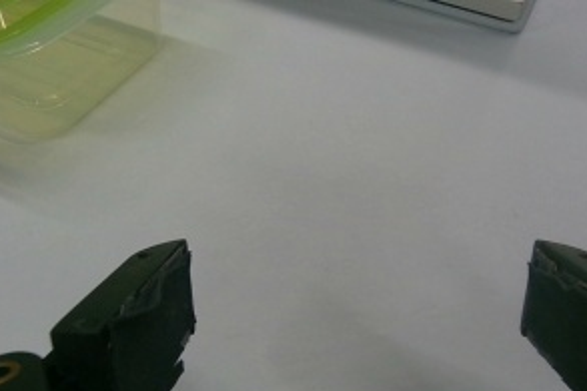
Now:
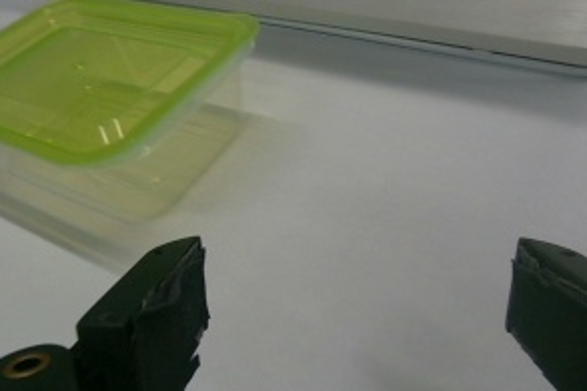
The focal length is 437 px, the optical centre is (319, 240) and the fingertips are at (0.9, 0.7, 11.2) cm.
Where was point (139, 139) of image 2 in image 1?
[26, 31]
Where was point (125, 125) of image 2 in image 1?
[9, 16]
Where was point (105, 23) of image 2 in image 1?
out of view
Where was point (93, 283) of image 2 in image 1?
out of view
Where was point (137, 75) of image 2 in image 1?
out of view
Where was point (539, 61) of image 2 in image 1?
[466, 10]
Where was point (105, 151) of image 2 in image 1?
out of view
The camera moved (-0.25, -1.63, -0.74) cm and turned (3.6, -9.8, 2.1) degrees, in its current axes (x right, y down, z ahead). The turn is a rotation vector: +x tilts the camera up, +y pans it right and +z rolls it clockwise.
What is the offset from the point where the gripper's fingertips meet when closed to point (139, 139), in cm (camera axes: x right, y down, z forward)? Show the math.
In image 1: (26, 31)
Lens distortion: small
Corrected for the turn = (26, 31) rotated by (-3.6, 9.8, -2.1) degrees = (124, 89)
Shift in y = 89 - 139 = -50 px
Pixels from centre = 89 - 240 = -151 px
Depth = (focal length × move down - pixels from centre × move ahead) / shift = (437 × (-1.63) - (-151) × (-0.74)) / (-50) = (-712.31 - 111.74) / (-50) = -824.05 / (-50) = 16.5 cm
Right of the camera = (x - centre x) × depth / focal length = (139 - 319) × 16.5 / 437 = -6.8 cm
Down from the camera = (y - centre y) × depth / focal length = (139 - 240) × 16.5 / 437 = -3.8 cm
Offset = (right, down, depth) - fingertips = (-6.8, -3.8, 16.5) - (0.9, 0.7, 11.2) = (-7.7, -4.5, 5.3) cm
Is that point where the fingertips would close? no
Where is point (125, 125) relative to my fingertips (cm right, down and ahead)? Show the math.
In image 1: (9, 16)
Lens distortion: small
Corrected for the turn = (9, 16) rotated by (-3.6, 9.8, -2.1) degrees = (110, 78)
Shift in y = 78 - 125 = -47 px
Pixels from centre = 78 - 240 = -162 px
Depth = (focal length × move down - pixels from centre × move ahead) / shift = (437 × (-1.63) - (-162) × (-0.74)) / (-47) = (-712.31 - 119.88) / (-47) = -832.19 / (-47) = 17.7 cm
Right of the camera = (x - centre x) × depth / focal length = (125 - 319) × 17.7 / 437 = -7.9 cm
Down from the camera = (y - centre y) × depth / focal length = (125 - 240) × 17.7 / 437 = -4.7 cm
Offset = (right, down, depth) - fingertips = (-7.9, -4.7, 17.7) - (0.9, 0.7, 11.2) = (-8.8, -5.4, 6.5) cm
Is that point where the fingertips would close? no
